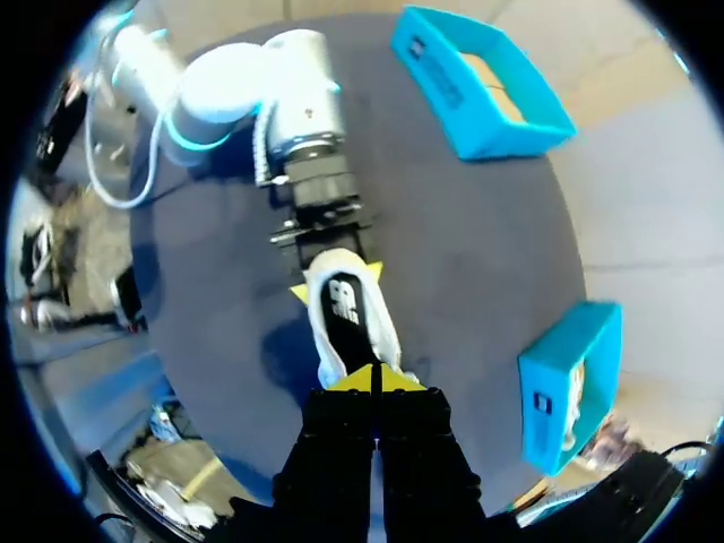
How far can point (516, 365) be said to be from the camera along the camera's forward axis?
418mm

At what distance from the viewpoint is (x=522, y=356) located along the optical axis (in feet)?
1.34

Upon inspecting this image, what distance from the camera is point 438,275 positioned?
1.238ft

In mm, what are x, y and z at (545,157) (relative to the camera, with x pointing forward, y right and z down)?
(464, 454, -325)

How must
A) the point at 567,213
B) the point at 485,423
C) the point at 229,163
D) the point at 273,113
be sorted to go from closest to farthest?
the point at 273,113 < the point at 229,163 < the point at 485,423 < the point at 567,213

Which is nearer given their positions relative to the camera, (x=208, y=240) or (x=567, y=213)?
(x=208, y=240)

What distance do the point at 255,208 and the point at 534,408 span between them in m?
0.67

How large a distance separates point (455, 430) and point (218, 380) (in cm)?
44.1

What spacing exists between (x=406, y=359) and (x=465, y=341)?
112 millimetres

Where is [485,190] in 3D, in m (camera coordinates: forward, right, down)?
(0.405, 0.208, -0.169)

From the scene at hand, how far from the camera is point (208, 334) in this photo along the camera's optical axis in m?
0.29

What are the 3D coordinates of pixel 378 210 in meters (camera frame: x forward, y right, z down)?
(0.357, 0.001, -0.103)

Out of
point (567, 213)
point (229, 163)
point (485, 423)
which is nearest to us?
point (229, 163)

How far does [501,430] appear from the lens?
41.4 centimetres

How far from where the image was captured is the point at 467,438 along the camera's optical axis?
39.2 centimetres

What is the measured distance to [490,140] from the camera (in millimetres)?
317

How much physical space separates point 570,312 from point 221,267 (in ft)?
2.47

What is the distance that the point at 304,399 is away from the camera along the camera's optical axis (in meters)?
0.33

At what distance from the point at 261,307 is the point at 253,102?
27.2cm

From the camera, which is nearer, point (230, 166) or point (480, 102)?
point (480, 102)

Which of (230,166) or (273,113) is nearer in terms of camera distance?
(273,113)

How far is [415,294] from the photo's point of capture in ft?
1.21

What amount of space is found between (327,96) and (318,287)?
22.7 centimetres
